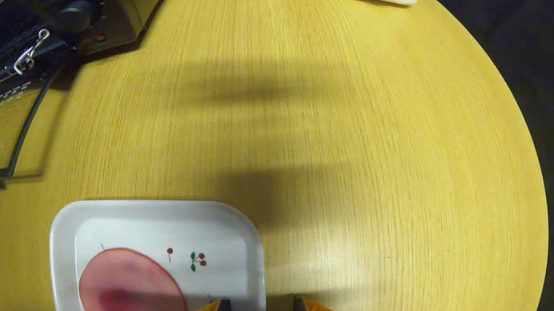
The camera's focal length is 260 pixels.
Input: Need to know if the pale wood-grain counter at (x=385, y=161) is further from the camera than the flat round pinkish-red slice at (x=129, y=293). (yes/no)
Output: yes
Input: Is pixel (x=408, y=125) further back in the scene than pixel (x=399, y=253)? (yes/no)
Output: yes
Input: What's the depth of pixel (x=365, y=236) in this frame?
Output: 5.9in
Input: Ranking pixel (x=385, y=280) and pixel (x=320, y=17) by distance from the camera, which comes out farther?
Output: pixel (x=320, y=17)
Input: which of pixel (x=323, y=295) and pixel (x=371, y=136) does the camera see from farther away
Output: pixel (x=371, y=136)
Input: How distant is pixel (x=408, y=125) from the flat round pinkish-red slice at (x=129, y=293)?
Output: 9.6in
